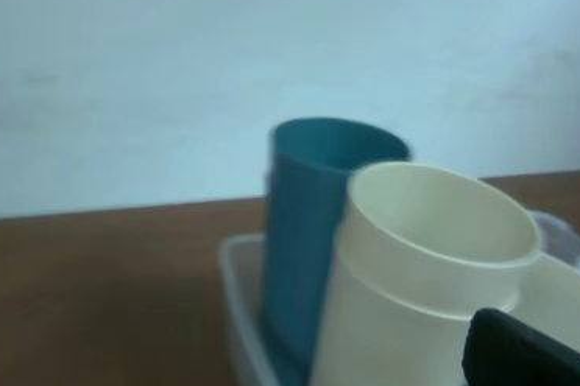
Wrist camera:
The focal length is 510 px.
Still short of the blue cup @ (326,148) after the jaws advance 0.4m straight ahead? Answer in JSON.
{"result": false}
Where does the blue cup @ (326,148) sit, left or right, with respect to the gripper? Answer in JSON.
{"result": "right"}
